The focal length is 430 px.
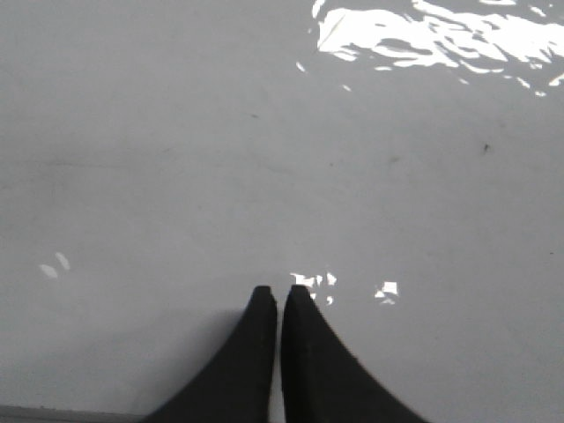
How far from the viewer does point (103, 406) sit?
121 mm

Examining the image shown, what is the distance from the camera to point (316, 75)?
0.144 metres

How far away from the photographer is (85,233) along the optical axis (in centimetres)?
13.1

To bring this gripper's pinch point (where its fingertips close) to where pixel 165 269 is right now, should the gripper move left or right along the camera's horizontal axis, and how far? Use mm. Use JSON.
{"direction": "left", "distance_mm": 35}

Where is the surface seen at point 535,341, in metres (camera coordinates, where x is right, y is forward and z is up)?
(0.081, 0.140, -0.047)

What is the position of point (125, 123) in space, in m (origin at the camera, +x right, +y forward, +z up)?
(-0.050, 0.138, 0.022)

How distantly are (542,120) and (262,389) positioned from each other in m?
0.130

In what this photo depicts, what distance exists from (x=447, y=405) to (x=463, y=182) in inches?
2.75

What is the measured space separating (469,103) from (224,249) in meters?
0.094

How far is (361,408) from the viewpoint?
0.210 ft

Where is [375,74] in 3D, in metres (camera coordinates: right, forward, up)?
(0.031, 0.145, 0.040)

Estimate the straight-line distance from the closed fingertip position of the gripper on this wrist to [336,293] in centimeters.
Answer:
2.5

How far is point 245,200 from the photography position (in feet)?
0.456

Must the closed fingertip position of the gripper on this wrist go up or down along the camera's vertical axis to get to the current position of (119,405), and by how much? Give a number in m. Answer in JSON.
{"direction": "down", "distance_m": 0.026}

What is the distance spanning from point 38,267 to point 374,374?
0.104 meters

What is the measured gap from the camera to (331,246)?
5.48 inches

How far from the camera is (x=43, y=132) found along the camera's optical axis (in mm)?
136

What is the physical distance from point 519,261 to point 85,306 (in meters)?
0.135

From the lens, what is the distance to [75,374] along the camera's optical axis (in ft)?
0.397

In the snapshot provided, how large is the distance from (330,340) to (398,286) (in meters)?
0.058

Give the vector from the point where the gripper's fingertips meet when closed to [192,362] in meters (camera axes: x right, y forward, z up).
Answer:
(-0.026, 0.010, -0.016)

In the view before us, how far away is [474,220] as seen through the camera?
142mm
